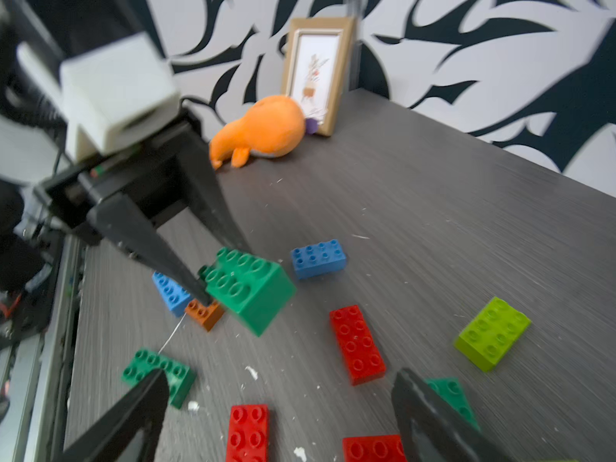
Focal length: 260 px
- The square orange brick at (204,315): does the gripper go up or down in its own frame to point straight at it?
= down
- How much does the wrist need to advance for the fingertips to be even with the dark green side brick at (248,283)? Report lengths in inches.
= 2.1
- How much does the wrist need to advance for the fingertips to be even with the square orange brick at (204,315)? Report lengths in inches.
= 6.1
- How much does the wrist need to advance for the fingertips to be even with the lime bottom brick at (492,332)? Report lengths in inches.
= 4.4
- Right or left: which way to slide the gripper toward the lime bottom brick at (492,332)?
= right
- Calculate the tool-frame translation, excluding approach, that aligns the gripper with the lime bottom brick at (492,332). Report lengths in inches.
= right: 7.4, down: 3.7
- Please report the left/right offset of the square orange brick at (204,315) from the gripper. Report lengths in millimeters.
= left: 91
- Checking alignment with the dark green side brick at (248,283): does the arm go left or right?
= left
